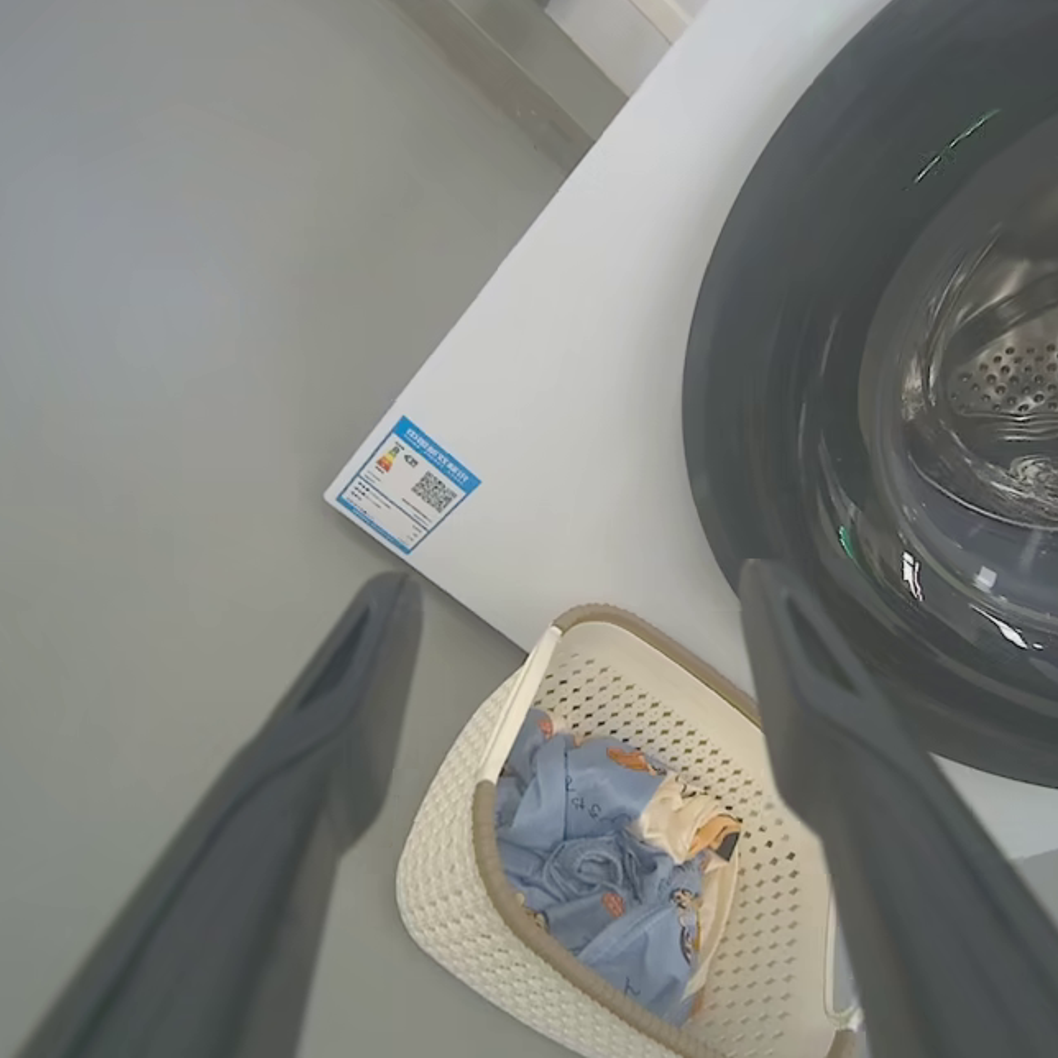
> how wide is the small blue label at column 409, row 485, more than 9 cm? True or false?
false
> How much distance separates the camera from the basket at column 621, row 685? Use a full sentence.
The estimated depth of the basket at column 621, row 685 from the camera is 56.5 cm.
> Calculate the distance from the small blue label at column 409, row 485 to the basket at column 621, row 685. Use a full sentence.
The Euclidean distance from the small blue label at column 409, row 485 to the basket at column 621, row 685 measures 20.1 cm.
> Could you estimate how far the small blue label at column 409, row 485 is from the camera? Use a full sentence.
The small blue label at column 409, row 485 sits 53.6 cm from the camera.
